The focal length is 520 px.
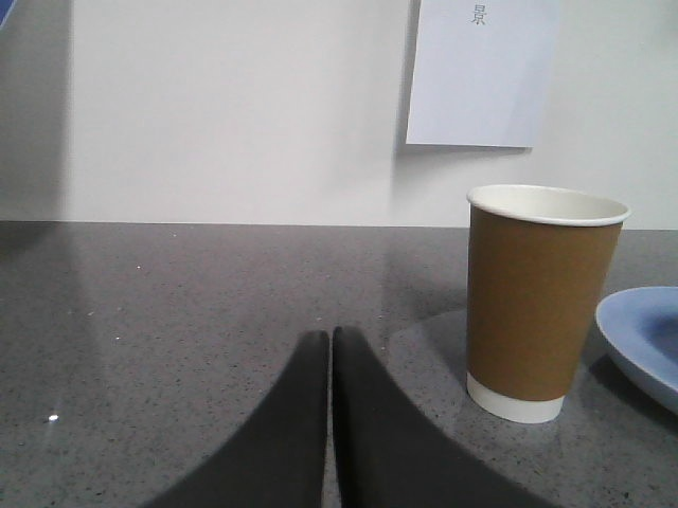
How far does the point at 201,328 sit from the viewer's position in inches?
15.97

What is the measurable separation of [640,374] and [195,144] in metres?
0.535

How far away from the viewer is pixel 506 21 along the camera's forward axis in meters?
0.636

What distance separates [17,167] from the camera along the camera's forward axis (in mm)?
658

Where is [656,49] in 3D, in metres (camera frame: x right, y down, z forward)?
(0.436, -0.242, 0.686)

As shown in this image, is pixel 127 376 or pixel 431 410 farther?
pixel 127 376

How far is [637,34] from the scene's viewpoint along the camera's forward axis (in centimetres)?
67.8

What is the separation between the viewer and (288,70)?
2.140 feet

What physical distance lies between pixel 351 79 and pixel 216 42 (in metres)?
0.170

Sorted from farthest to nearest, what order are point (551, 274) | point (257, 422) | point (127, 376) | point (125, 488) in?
point (127, 376)
point (551, 274)
point (125, 488)
point (257, 422)

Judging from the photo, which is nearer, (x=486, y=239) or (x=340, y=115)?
(x=486, y=239)

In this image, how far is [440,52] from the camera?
24.06 inches

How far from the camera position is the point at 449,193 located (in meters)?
0.718

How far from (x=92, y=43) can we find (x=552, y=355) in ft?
1.942

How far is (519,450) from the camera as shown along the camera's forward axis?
288 millimetres

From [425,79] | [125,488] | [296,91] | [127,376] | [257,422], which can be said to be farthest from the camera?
[296,91]

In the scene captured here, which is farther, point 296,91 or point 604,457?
point 296,91

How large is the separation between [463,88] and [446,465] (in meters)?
0.629

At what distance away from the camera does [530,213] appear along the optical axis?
1.144 ft

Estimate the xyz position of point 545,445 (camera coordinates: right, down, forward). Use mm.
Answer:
(124, 118, 294)

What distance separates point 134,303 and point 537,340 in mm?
320

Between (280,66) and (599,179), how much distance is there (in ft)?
1.526

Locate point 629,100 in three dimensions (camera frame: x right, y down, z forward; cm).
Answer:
(41.1, -17.9, 70.4)
